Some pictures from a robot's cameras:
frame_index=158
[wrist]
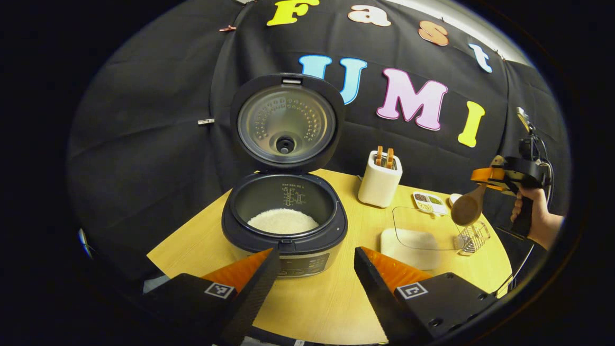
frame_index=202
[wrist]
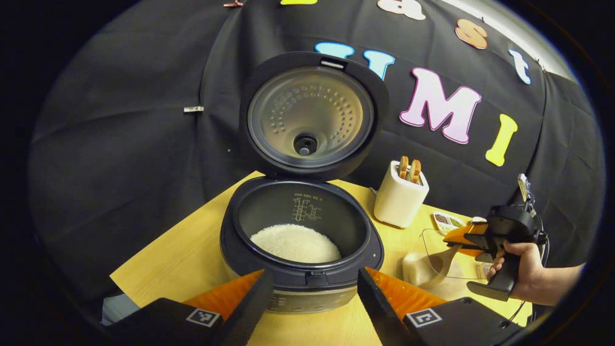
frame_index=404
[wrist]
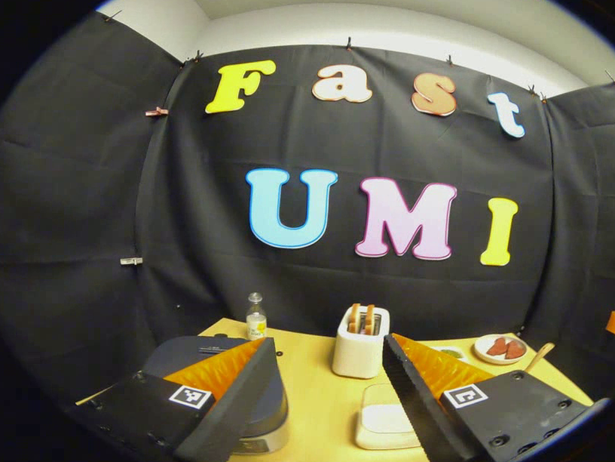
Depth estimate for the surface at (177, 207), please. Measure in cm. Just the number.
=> 90.8
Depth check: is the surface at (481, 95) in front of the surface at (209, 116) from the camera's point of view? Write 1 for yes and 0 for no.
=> 1
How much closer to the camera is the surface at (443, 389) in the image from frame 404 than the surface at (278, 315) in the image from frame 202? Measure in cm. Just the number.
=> 16.9
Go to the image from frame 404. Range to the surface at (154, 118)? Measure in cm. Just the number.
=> 86.2
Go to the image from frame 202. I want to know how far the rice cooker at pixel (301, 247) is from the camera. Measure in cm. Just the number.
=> 31.4
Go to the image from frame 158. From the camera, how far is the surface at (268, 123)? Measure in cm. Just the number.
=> 33.5
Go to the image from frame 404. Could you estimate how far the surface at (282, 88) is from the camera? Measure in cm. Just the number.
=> 83.5
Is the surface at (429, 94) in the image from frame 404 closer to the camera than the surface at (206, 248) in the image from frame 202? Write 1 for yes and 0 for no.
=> 0
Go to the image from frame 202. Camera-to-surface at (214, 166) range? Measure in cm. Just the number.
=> 89.6
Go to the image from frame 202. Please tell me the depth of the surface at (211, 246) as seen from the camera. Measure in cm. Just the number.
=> 34.5
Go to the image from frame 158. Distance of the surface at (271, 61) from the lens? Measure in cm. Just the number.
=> 71.2
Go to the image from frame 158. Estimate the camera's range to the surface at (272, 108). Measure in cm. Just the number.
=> 30.7
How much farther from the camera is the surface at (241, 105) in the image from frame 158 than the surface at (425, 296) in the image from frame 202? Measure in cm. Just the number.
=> 20.5
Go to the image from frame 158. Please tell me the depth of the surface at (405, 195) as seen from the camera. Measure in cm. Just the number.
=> 64.6
